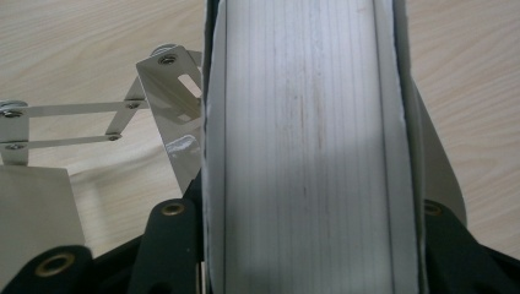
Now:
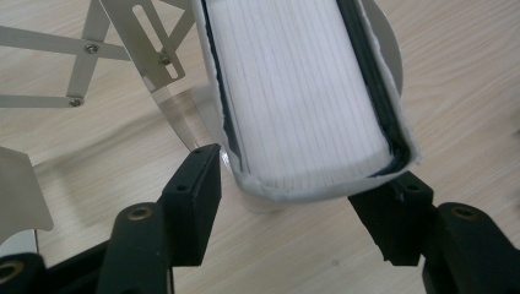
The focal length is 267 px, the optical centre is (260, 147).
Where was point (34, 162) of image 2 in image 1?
[72, 171]
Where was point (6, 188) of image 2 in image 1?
[48, 211]
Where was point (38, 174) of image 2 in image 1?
[74, 183]
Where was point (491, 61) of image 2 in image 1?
out of view
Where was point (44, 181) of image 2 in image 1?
[80, 191]
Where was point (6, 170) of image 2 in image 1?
[48, 192]
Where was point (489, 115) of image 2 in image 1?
out of view
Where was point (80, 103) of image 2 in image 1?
[117, 137]
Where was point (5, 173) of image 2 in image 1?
[47, 195]
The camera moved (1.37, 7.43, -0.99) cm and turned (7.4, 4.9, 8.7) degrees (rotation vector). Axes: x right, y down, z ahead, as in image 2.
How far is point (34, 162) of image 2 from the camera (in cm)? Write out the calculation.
In image 1: (72, 171)
Lens distortion: small
Without the rotation = (72, 171) rotated by (-7.4, -4.9, -8.7) degrees = (39, 242)
Shift in y = 242 - 162 = 80 px
Pixels from centre = 242 - 147 = 95 px
Depth = (focal length · move down - pixels from centre · move ahead) / shift = (267 · 7.43 - 95 · (-0.99)) / 80 = (1983.81 - (-94.05)) / 80 = 2077.86 / 80 = 26.0 cm
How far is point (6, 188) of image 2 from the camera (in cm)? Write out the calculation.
In image 1: (48, 211)
Lens distortion: small
Without the rotation = (48, 211) rotated by (-7.4, -4.9, -8.7) degrees = (12, 293)
Shift in y = 293 - 188 = 105 px
Pixels from centre = 293 - 147 = 146 px
Depth = (focal length · move down - pixels from centre · move ahead) / shift = (267 · 7.43 - 146 · (-0.99)) / 105 = (1983.81 - (-144.54)) / 105 = 2128.35 / 105 = 20.3 cm
